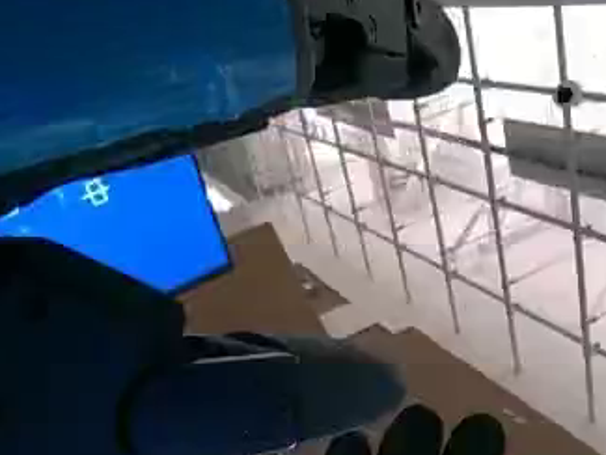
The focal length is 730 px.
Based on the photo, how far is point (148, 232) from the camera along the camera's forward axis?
1.19 metres

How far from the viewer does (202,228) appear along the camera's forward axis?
1.24 metres

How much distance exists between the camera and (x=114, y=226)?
3.778 feet

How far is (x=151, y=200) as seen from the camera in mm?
1182
